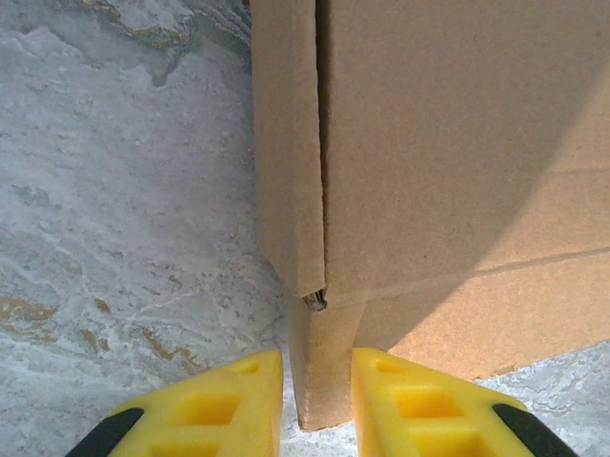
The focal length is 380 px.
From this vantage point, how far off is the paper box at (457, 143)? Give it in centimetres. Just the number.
9
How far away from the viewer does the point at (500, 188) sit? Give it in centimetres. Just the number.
10
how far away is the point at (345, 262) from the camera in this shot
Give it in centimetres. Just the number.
9
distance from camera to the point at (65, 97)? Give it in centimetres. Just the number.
9
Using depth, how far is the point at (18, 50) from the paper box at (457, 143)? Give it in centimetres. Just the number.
11
